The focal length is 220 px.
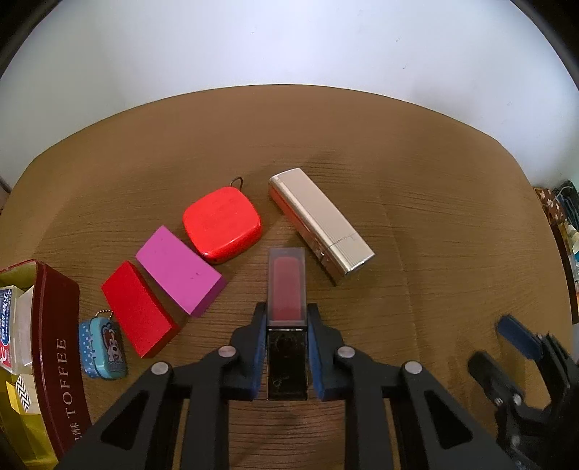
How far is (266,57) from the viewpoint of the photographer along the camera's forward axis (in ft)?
0.735

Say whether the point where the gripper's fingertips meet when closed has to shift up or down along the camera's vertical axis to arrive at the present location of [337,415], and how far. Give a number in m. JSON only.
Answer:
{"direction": "down", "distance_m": 0.072}

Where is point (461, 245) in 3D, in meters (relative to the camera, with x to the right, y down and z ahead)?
(0.168, -0.002, 0.168)

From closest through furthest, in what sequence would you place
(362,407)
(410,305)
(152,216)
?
(362,407)
(410,305)
(152,216)

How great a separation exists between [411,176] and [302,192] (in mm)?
131

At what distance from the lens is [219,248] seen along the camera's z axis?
0.457 feet

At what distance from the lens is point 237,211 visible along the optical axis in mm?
151

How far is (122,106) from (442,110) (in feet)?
1.870

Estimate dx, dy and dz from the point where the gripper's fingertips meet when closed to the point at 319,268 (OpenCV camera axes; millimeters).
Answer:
(22, -20, 22)

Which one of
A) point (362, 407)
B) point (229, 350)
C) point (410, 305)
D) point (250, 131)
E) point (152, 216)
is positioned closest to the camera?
point (362, 407)

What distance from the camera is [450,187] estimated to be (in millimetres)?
199

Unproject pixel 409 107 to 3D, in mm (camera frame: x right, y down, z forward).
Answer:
(202, -234, 277)

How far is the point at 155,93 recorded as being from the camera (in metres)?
0.244

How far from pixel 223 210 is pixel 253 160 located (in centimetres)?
7.2

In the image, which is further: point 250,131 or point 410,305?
point 250,131

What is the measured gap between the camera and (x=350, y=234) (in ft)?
0.458

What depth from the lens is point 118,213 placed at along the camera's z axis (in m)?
0.166

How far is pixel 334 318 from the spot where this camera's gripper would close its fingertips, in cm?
3.3

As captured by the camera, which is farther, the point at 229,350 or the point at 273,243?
the point at 273,243

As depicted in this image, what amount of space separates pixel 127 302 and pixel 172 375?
0.286 feet

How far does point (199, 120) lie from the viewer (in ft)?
0.742

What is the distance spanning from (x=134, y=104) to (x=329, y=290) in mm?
408

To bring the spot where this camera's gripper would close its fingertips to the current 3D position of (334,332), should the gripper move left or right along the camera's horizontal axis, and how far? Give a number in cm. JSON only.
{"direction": "right", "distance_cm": 2.1}

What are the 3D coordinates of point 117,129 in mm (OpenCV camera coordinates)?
(-262, -181, 230)

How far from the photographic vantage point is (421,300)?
14.5 cm

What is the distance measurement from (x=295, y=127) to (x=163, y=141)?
0.155 meters

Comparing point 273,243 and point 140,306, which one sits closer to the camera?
point 140,306
